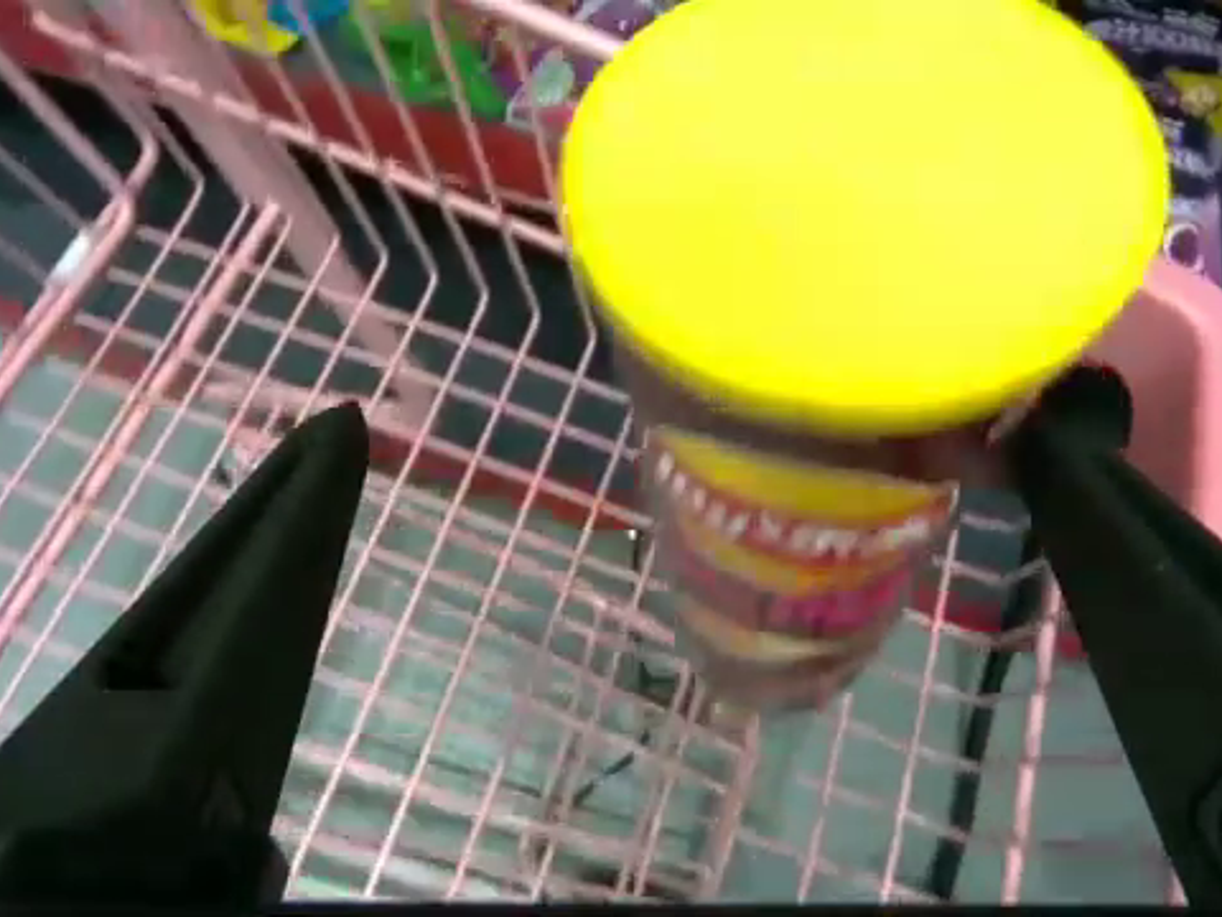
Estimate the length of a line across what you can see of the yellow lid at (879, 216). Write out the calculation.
Physical size ≈ 7.5 cm
Opposite edges: (566, 216), (1164, 216)
Apparent size = 1164 − 566 = 598 px
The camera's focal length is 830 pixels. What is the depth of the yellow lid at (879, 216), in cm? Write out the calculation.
Depth = focal length × physical size ÷ apparent size = 830 × 7.5 ÷ 598 = 10.4 cm
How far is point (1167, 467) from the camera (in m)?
0.202
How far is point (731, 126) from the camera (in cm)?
11.2
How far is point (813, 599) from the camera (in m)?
0.154
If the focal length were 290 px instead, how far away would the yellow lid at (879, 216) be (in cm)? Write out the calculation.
Depth = focal length × physical size ÷ apparent size = 290 × 7.5 ÷ 598 = 3.6 cm
